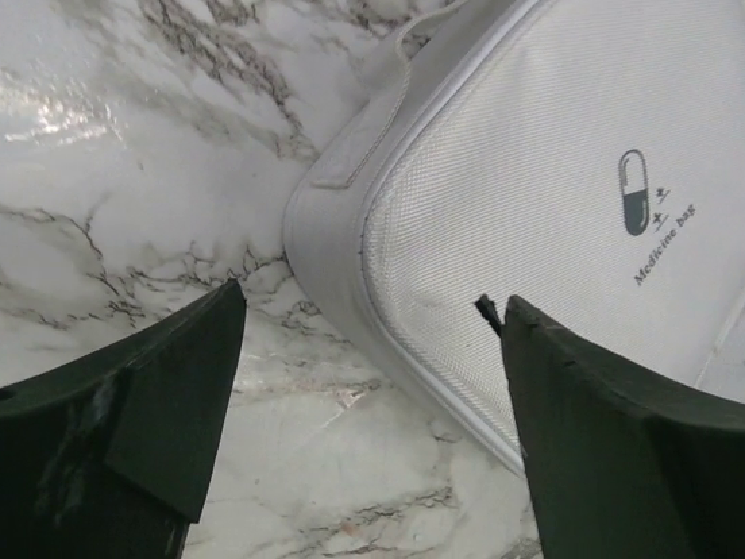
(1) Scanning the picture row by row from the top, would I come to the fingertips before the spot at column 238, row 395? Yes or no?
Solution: yes
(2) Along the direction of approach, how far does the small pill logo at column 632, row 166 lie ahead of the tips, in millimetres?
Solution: 97 mm
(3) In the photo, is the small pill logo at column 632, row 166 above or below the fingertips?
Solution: above
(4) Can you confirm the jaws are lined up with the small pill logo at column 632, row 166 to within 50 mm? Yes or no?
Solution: no
